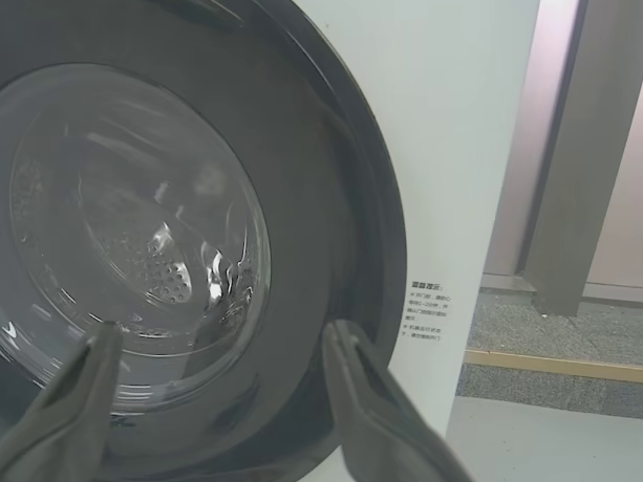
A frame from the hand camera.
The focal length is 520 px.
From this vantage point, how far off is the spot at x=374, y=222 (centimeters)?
~35.8 centimeters
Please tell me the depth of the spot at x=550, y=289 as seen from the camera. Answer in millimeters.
~1344 millimeters
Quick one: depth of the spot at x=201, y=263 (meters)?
~0.448 meters
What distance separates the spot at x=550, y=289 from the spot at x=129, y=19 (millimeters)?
~1237 millimeters
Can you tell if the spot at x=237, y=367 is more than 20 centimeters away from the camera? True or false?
True
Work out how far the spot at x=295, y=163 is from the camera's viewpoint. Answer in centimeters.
~36.1 centimeters
